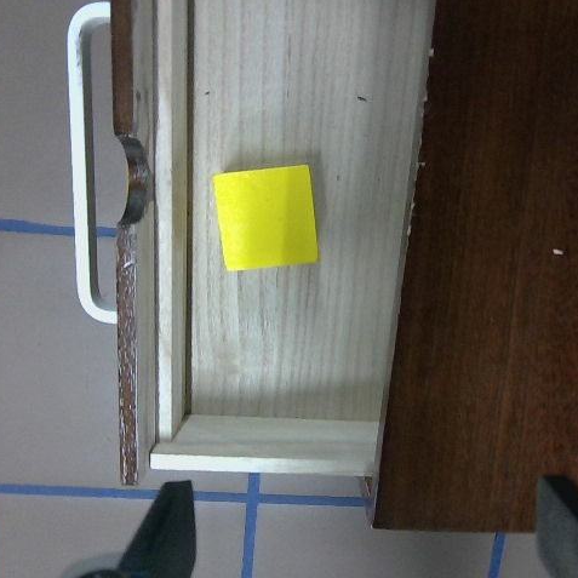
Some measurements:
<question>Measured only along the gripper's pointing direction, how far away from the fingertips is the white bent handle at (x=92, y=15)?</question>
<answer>134 mm</answer>
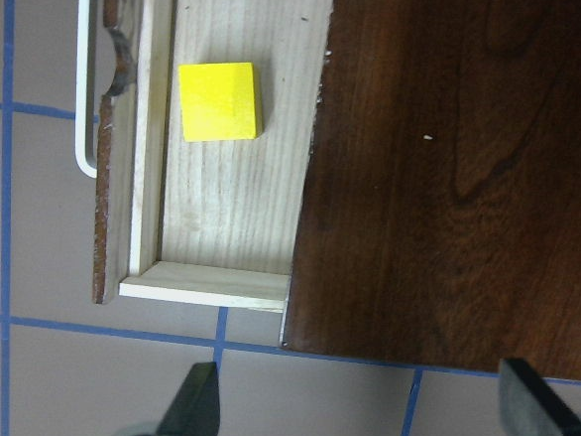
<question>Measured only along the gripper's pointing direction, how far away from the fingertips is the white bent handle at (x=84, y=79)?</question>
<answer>175 mm</answer>
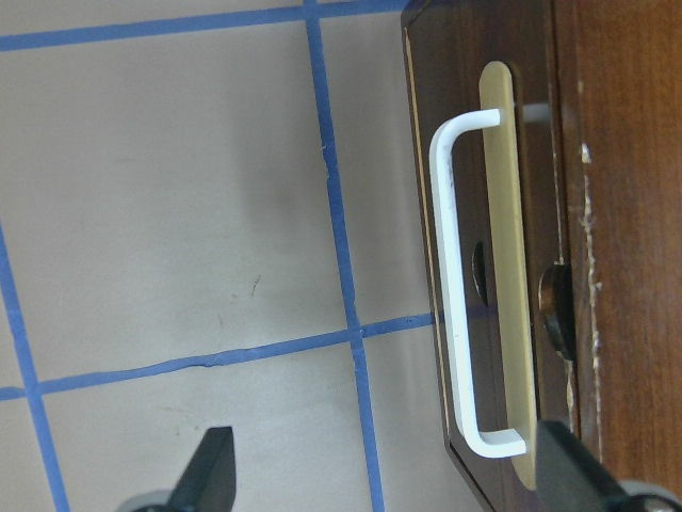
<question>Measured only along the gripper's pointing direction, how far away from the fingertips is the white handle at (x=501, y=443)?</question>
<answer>78 mm</answer>
